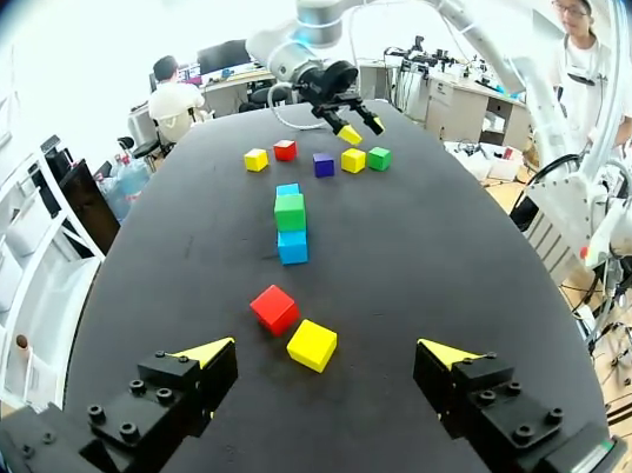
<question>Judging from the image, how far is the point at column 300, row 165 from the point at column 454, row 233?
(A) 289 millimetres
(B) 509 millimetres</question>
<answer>A</answer>
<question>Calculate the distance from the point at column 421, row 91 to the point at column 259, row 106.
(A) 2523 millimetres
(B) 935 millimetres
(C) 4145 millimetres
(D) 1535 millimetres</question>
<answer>D</answer>
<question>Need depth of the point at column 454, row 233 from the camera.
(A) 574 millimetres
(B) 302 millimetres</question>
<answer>B</answer>
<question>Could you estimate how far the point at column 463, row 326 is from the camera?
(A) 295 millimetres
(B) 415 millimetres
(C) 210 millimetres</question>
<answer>C</answer>
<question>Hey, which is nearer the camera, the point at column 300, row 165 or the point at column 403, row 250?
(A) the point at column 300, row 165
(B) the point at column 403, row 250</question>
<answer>B</answer>
